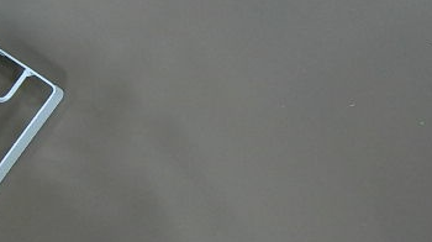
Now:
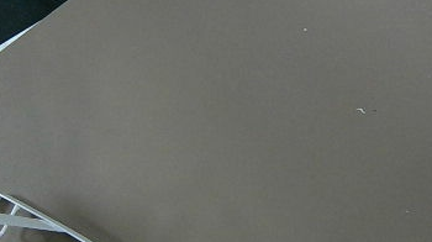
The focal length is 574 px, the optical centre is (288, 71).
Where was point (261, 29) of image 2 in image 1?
out of view
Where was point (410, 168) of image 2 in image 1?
[393, 31]
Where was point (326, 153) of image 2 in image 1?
[305, 6]
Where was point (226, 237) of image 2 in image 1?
[185, 79]
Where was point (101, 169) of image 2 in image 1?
out of view
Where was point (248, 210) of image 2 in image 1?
[213, 54]
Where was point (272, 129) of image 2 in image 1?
out of view
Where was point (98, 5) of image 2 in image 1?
out of view
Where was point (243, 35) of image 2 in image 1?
out of view
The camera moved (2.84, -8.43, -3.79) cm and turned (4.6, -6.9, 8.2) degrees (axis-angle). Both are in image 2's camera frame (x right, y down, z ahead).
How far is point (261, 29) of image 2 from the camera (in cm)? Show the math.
Same point in image 1: out of view, so can't triangulate
Estimated depth ~ 50.3 cm
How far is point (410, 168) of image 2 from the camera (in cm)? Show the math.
Same point in image 1: (393, 31)
Lens distortion: small
Corrected for the turn = (393, 31) rotated by (-4.6, 6.9, -8.2) degrees = (462, 57)
Shift in y = 57 - 168 = -111 px
Pixels from centre = 57 - 71 = -14 px
Depth = (focal length * move down - pixels from centre * move ahead) / shift = (574 * (-8.43) - (-14) * (-3.79)) / (-111) = (-4838.82 - 53.06) / (-111) = -4891.88 / (-111) = 44.1 cm
